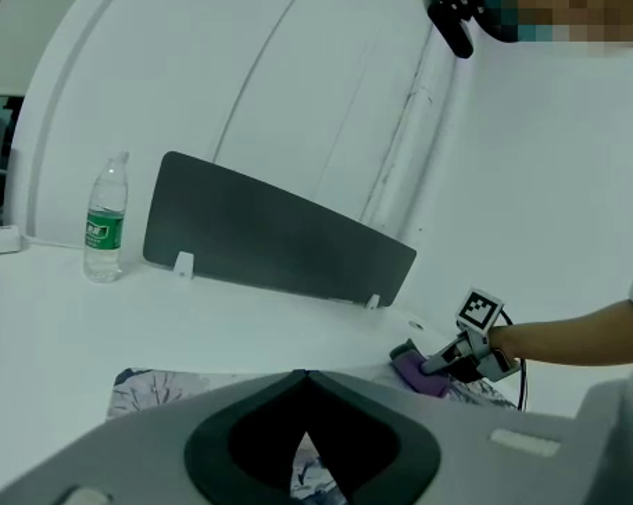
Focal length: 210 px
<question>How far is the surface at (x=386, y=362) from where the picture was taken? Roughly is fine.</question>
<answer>roughly 40 centimetres</answer>
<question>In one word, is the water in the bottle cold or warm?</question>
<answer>Unknown</answer>
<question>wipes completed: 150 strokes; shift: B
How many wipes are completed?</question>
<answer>150 strokes</answer>
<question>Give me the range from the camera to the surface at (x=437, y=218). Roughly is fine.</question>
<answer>roughly 87 centimetres</answer>
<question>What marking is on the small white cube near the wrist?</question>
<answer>It has a black-and-white square marker pattern, like a fiducial tag.</answer>
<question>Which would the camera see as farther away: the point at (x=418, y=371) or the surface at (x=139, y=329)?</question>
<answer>the point at (x=418, y=371)</answer>
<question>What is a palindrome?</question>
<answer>A palindrome is a word or phrase that reads the same forwards and backwards.</answer>
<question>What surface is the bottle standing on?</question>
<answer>It is standing on a plain white tabletop.</answer>
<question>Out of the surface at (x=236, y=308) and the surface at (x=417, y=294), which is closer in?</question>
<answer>the surface at (x=236, y=308)</answer>
